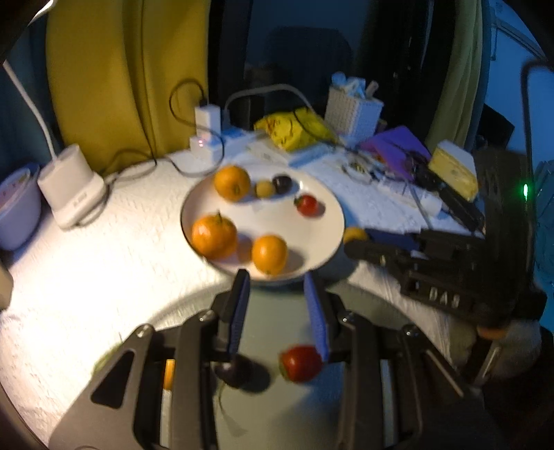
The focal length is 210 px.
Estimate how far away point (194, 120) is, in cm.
31.4
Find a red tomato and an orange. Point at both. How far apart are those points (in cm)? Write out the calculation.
Red tomato: at (301, 363), depth ≈ 11.3 cm
Orange: at (270, 252), depth ≈ 18.0 cm
Gap across the image ≈ 6.8 cm
Depth gap = 18.0 - 11.3 = 6.7 cm
Straight-line distance = √(gap across the image² + depth gap²) = √(6.8² + 6.7²) = 9.5 cm
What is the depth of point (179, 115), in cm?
29.4
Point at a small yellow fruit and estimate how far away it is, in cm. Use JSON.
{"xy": [353, 233], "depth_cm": 17.4}
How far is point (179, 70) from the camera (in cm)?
23.5
